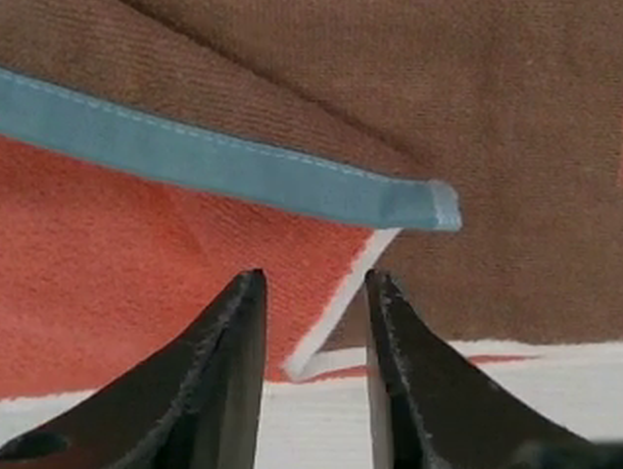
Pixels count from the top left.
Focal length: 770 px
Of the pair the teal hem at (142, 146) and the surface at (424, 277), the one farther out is the surface at (424, 277).
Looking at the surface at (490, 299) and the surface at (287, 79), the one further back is the surface at (490, 299).
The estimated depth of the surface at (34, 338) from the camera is 227 millimetres.
